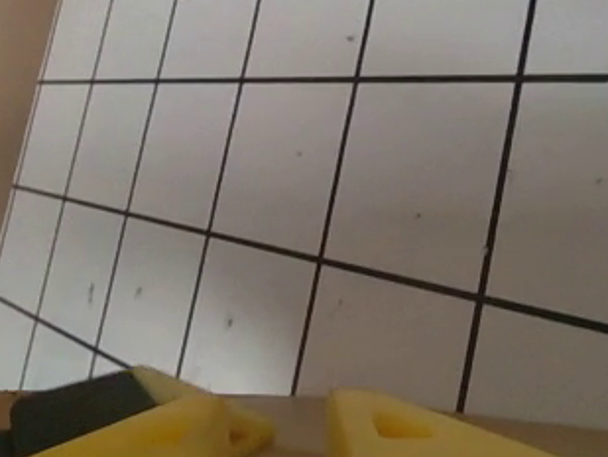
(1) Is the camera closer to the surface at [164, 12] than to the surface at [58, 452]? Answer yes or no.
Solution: no
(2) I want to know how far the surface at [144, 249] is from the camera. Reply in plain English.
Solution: The surface at [144, 249] appears at a camera distance of 0.541 m.
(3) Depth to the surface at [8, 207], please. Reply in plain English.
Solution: The camera is separated from the surface at [8, 207] by 0.710 m.
